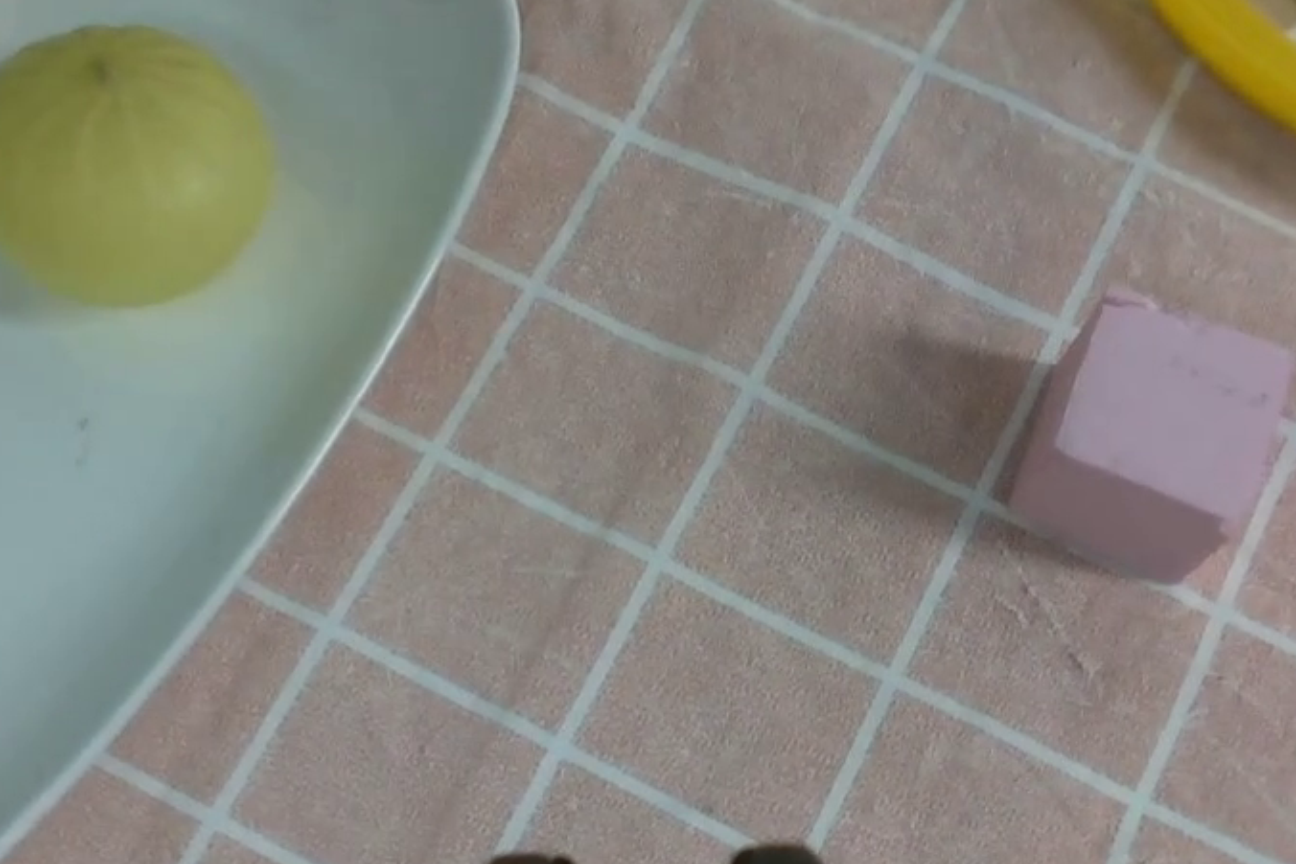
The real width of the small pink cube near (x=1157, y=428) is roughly four centimetres.
